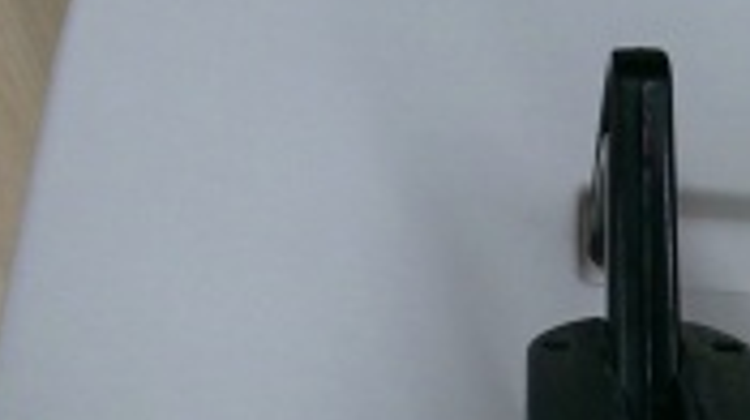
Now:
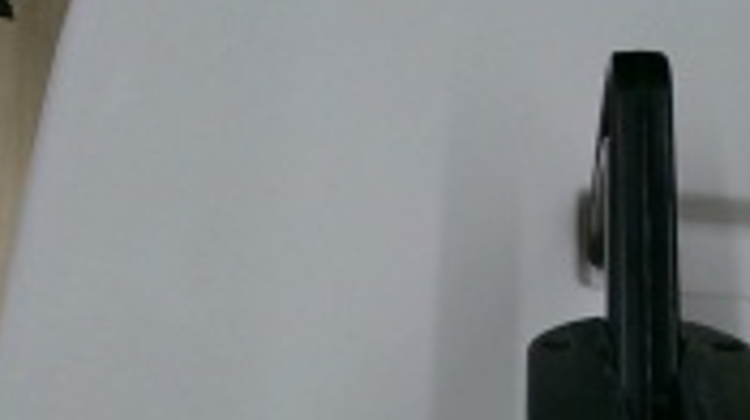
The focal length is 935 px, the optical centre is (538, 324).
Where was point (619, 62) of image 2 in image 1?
moved
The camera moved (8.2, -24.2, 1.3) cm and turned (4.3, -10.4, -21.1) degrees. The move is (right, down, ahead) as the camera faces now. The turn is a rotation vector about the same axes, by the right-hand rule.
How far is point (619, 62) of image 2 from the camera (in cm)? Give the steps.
Same point in image 1: it moved, so can't triangulate
Depth ≈ 11.3 cm
